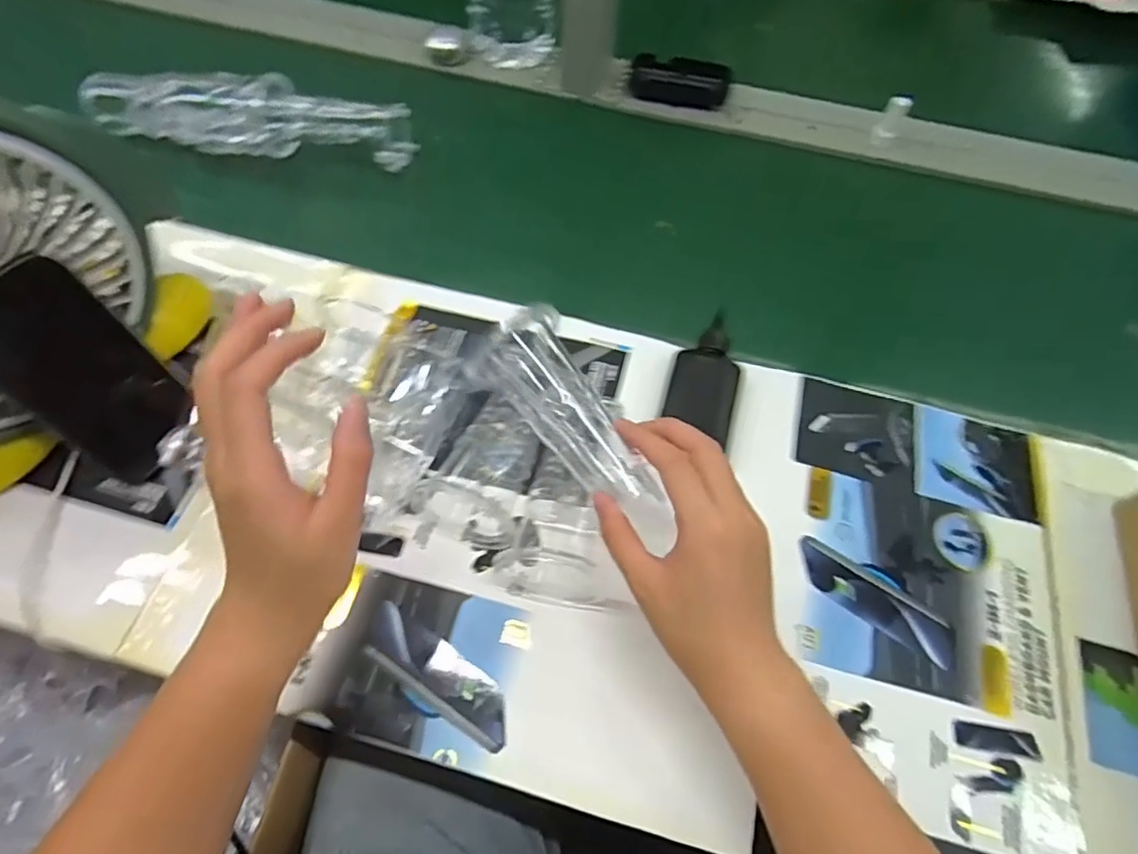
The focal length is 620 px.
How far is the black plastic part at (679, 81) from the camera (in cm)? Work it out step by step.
Edges: (628, 73), (729, 90)
Real size ≈ 11.6 cm
Size in pixels = √((729 - 628)² + (90 - 73)²) = 102 px
Distance from the camera = focal length × real size / size in pixels = 620 × 11.6 / 102 = 70.5 cm
